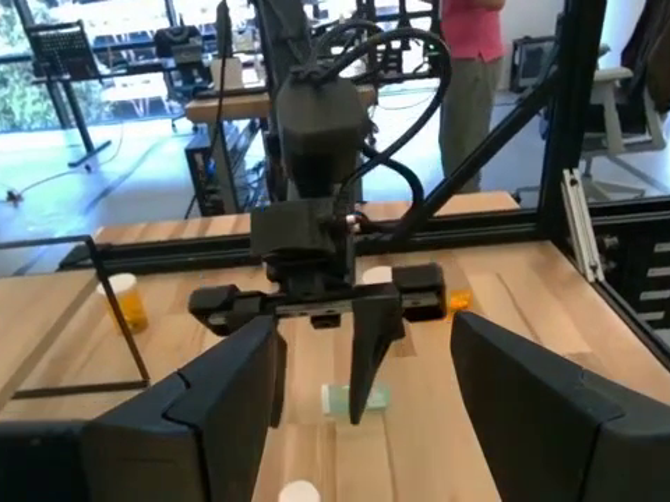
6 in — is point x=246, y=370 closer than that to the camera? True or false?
true

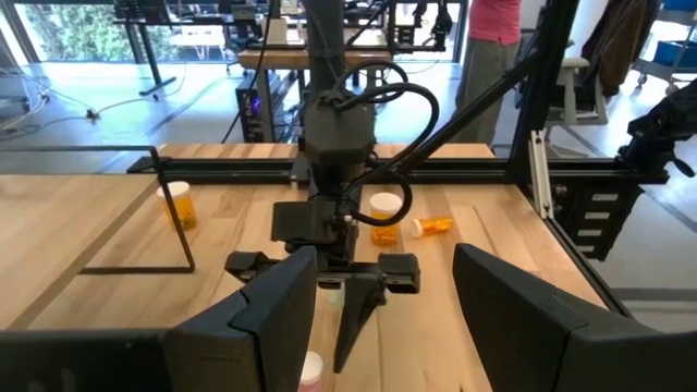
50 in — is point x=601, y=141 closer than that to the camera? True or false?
false

